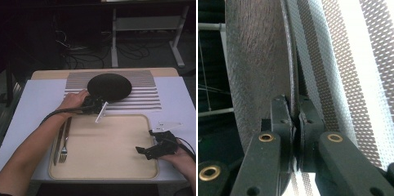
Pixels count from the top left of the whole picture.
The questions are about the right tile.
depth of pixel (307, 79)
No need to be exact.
Pixel (307, 79) sits about 13 cm away.
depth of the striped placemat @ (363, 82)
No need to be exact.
The striped placemat @ (363, 82) sits about 10 cm away.
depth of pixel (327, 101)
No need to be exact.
Pixel (327, 101) sits about 12 cm away.
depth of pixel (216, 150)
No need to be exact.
Pixel (216, 150) sits about 110 cm away.
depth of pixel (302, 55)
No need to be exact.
Pixel (302, 55) sits about 13 cm away.
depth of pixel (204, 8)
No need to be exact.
Pixel (204, 8) sits about 174 cm away.
